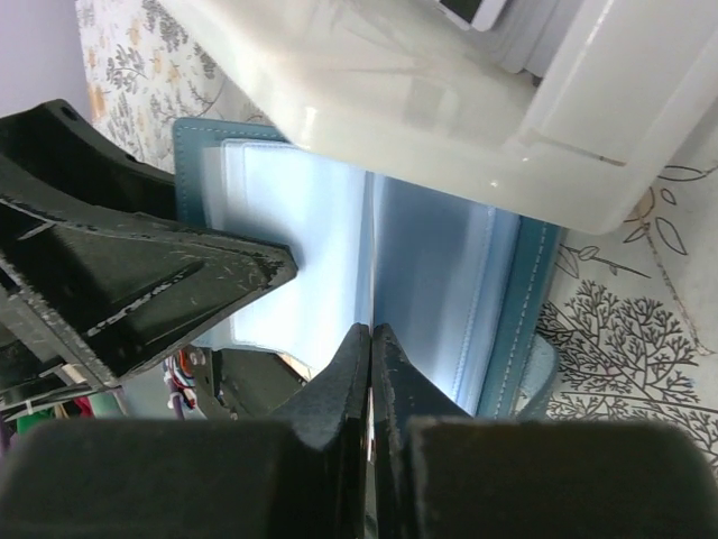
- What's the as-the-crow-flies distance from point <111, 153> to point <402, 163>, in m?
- 0.180 m
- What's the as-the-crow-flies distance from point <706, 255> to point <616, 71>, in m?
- 0.055 m
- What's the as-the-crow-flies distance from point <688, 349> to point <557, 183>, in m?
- 0.062 m
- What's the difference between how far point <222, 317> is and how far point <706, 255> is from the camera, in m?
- 0.083 m
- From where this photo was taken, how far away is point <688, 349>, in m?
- 0.115 m
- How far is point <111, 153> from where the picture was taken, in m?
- 0.220 m
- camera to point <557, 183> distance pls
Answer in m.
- 0.090 m
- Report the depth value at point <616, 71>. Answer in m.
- 0.080 m
